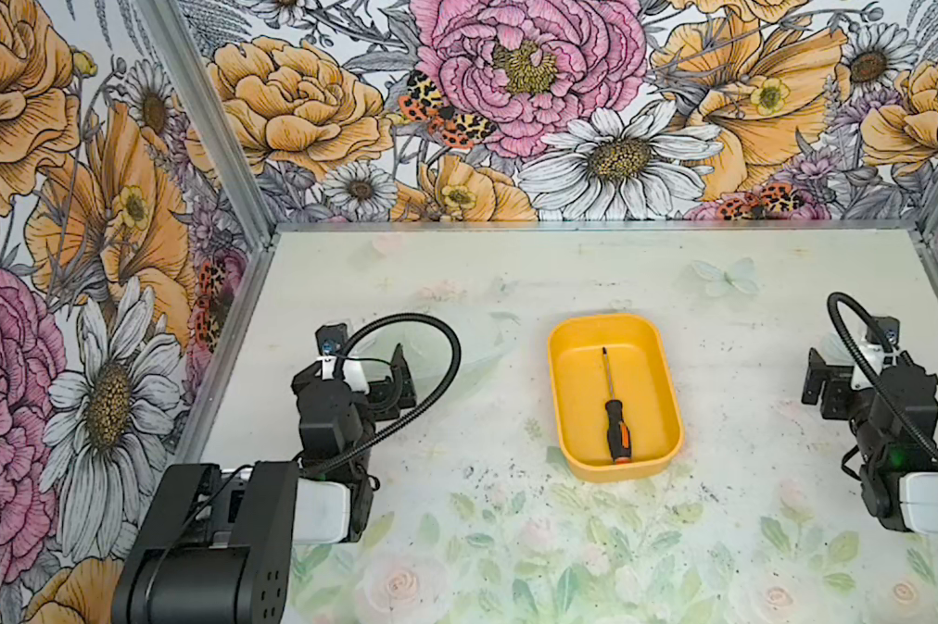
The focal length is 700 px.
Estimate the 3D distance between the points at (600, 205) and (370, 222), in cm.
41.9
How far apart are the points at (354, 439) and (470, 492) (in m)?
0.228
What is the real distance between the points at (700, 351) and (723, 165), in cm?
32.8
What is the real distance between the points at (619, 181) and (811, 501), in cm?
59.4
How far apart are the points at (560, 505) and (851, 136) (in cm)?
74.4
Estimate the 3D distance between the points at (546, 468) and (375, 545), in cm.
23.6
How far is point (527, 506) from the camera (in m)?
0.914
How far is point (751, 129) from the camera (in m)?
1.129
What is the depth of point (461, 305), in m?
1.135
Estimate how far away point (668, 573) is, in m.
0.863
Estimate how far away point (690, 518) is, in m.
0.905
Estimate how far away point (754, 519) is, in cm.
90.9
